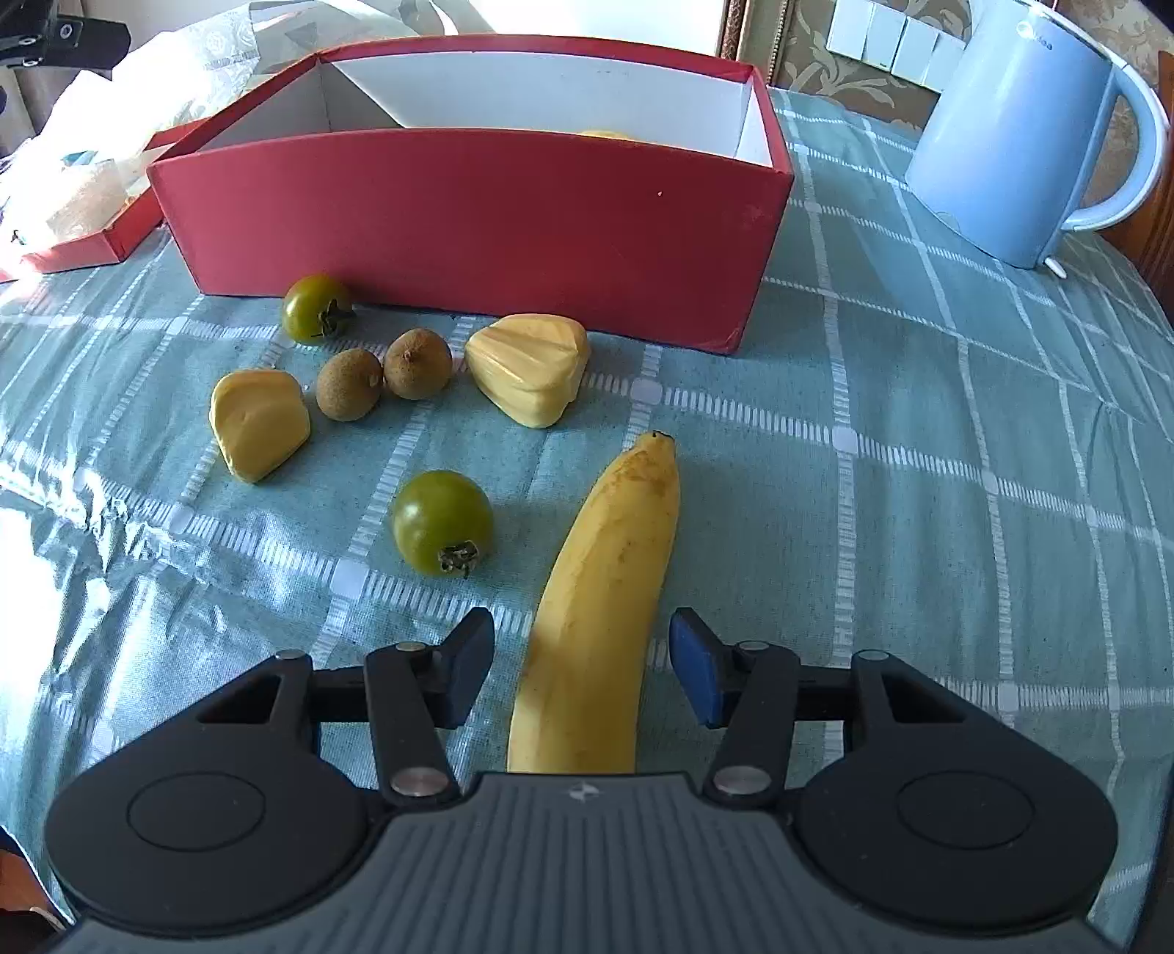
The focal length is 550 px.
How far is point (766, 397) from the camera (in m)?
0.230
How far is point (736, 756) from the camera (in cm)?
6.2
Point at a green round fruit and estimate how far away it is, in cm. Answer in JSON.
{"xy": [442, 518], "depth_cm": 16.7}
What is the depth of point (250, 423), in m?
0.189
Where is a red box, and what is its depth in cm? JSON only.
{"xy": [422, 170], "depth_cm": 18.0}
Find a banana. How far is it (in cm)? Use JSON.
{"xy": [577, 704], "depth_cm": 13.9}
